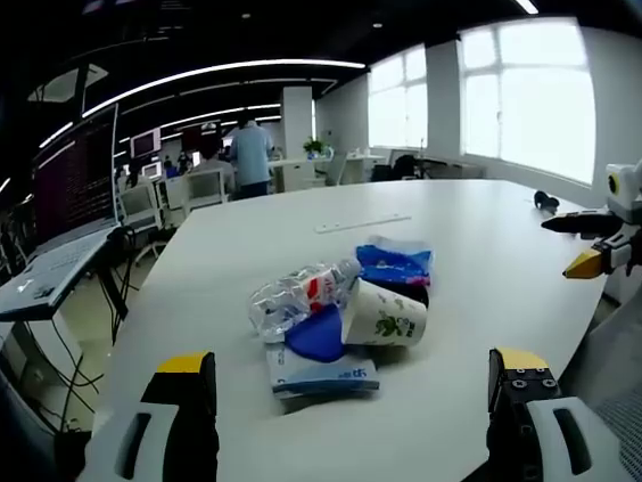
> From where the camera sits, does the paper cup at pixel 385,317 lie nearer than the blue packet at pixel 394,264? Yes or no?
Yes
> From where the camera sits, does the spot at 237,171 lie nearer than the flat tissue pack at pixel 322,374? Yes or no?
No
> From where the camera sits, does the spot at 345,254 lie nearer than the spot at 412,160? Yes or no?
Yes
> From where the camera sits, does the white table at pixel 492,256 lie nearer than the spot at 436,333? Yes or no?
No
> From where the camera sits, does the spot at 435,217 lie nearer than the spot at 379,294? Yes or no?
No
